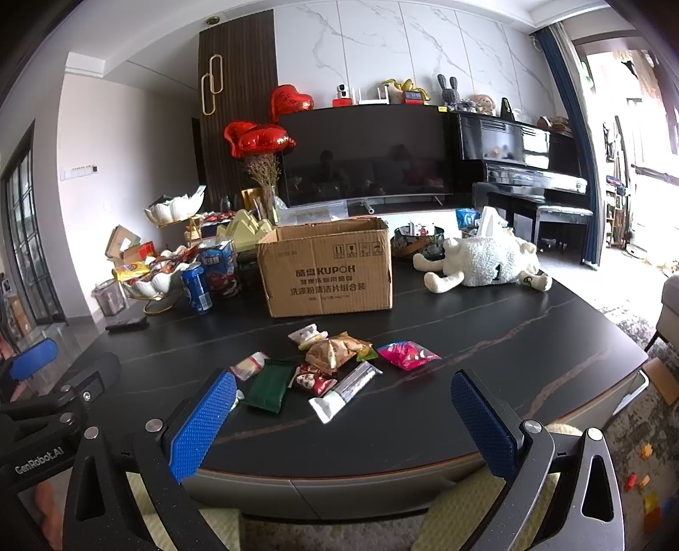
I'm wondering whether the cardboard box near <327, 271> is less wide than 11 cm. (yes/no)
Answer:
no
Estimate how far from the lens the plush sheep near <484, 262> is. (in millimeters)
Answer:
about 498 mm
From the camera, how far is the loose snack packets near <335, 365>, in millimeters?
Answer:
about 332 mm
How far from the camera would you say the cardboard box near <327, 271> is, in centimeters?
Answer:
about 45.1 cm
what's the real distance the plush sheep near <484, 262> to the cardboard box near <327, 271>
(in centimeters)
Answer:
about 33.2 cm
